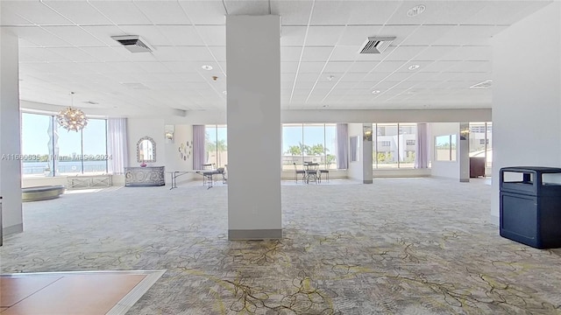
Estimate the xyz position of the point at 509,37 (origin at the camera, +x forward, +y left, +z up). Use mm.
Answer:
(4445, -3601, 1894)

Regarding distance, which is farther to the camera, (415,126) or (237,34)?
(415,126)

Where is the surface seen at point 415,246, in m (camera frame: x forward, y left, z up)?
(3.76, -1.79, -1.18)

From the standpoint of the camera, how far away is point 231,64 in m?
4.04

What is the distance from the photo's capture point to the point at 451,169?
13.1 m

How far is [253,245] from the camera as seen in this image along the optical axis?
3789 millimetres

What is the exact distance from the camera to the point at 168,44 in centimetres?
491

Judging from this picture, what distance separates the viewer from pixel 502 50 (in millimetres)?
4605

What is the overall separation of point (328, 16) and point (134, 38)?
10.1 feet

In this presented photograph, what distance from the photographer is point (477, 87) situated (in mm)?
8344

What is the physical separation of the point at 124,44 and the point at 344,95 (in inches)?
258

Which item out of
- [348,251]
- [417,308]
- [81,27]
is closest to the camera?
[417,308]

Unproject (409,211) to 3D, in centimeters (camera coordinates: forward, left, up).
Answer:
(605, -277, -115)

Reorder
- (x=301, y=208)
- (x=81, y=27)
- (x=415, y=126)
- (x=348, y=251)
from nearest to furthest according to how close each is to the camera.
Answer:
1. (x=348, y=251)
2. (x=81, y=27)
3. (x=301, y=208)
4. (x=415, y=126)

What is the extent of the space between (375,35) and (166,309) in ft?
15.5

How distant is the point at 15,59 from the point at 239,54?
3839 mm

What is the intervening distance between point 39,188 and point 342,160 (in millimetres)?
12081

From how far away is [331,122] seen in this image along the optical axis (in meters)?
12.1

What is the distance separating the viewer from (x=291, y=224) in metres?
4.94

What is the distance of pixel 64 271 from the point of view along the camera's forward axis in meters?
3.07

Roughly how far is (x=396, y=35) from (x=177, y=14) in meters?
3.41

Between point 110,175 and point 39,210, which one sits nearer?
point 39,210

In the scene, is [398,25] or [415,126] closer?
[398,25]
